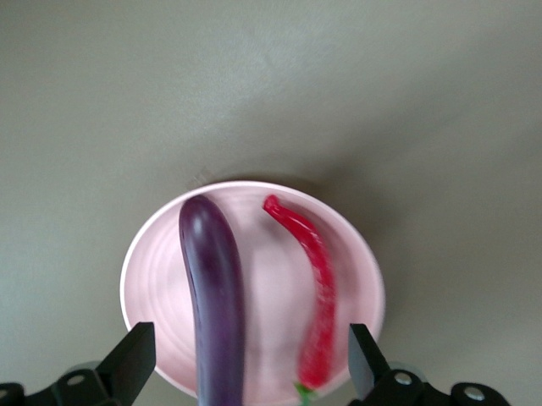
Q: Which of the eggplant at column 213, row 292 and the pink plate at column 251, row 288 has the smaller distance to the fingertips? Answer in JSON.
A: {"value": "eggplant"}
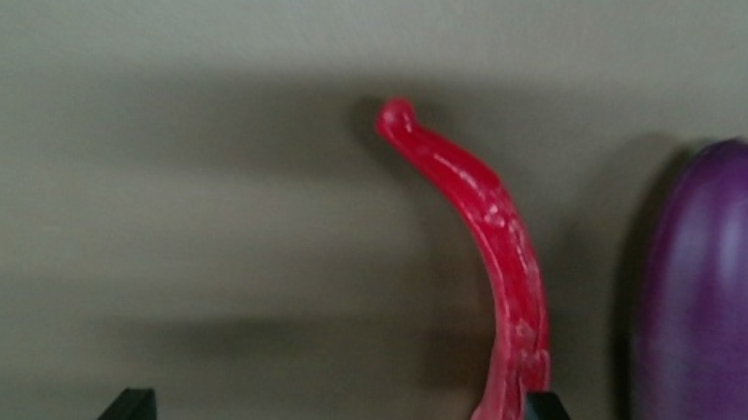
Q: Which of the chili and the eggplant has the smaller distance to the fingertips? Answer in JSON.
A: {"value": "chili"}
